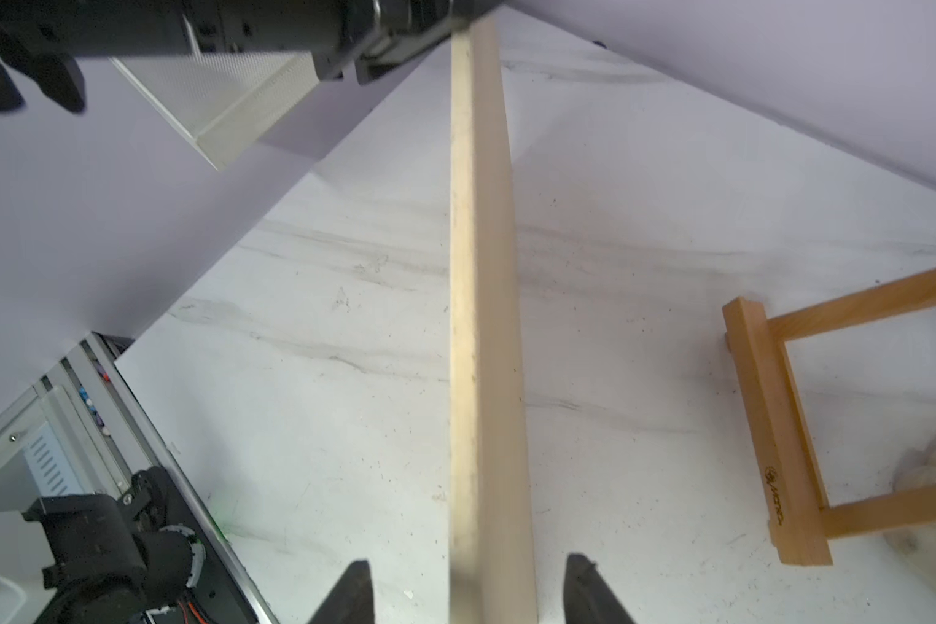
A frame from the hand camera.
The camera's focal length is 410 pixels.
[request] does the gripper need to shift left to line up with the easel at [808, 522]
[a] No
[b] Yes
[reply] a
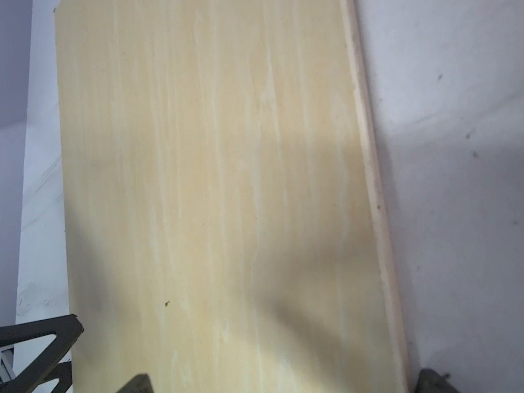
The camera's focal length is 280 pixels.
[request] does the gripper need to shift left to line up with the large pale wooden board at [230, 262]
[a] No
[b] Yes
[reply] b
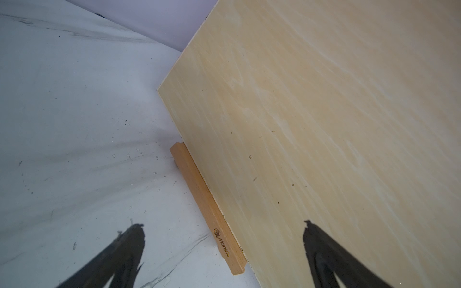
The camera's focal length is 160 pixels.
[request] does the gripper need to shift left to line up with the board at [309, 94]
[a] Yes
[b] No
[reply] b
